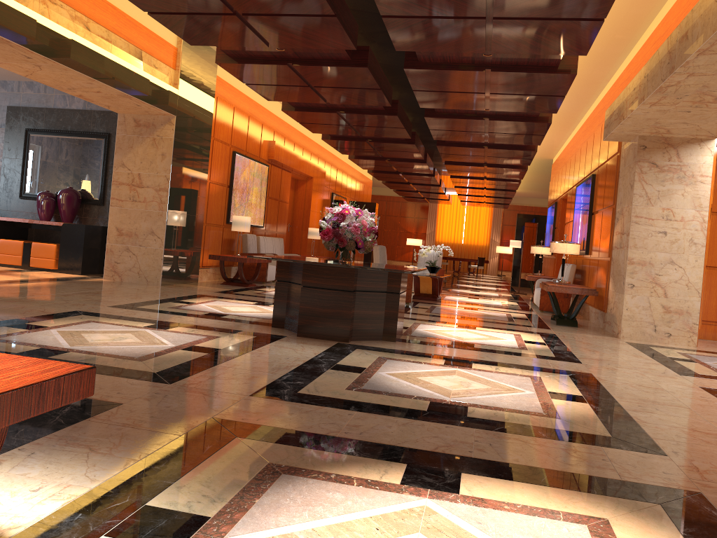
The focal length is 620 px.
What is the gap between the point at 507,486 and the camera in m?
2.57

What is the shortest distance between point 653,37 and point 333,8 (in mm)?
4287

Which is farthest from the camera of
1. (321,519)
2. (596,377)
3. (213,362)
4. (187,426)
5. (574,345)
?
(574,345)

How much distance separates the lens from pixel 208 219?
456 inches

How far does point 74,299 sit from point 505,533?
6483mm

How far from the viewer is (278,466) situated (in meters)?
2.57

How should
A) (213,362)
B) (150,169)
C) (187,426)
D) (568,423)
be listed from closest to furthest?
1. (187,426)
2. (568,423)
3. (213,362)
4. (150,169)

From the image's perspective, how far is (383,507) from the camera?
225cm

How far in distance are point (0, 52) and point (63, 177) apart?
483cm

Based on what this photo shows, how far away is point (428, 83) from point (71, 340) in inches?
229

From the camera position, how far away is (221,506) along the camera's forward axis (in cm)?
215

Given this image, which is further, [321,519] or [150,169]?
[150,169]

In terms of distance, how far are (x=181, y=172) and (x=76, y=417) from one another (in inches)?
305

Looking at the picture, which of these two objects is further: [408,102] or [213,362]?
[408,102]

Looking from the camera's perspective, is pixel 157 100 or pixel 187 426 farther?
pixel 157 100

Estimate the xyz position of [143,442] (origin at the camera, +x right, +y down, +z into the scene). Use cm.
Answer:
(-94, 86, 271)

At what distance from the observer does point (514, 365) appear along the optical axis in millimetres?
5515

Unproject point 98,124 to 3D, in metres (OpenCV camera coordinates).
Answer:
(-4.78, -2.20, 11.41)

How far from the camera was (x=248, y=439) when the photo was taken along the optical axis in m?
2.87

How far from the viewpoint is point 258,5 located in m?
6.34

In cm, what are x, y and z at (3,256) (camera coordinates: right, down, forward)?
(-621, 22, 1086)

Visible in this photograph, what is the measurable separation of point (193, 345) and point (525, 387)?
2.66 metres

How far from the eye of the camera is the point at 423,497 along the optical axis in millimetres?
2383
